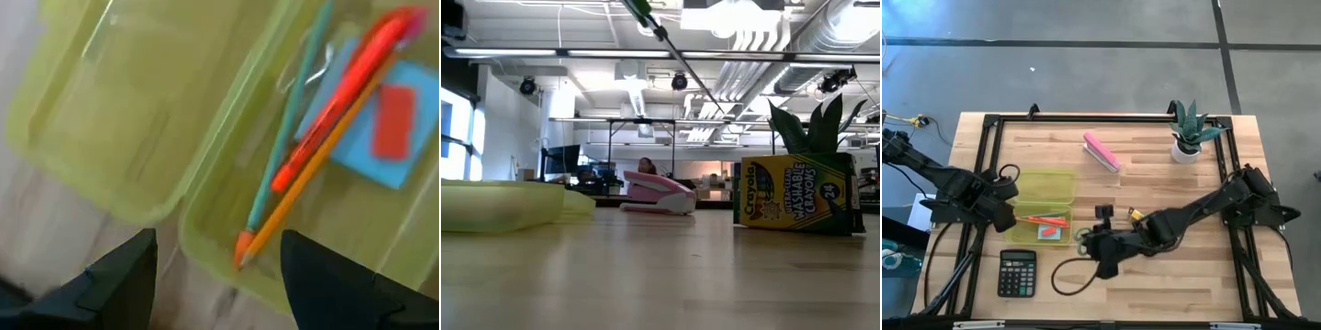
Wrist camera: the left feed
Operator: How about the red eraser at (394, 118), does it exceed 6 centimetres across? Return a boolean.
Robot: false
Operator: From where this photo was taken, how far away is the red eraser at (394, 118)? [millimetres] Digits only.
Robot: 223
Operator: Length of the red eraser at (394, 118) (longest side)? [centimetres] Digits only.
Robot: 4.9
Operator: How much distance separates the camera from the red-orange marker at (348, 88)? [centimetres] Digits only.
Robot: 22.2
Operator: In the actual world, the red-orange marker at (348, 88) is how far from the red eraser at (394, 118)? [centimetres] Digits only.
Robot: 3.7
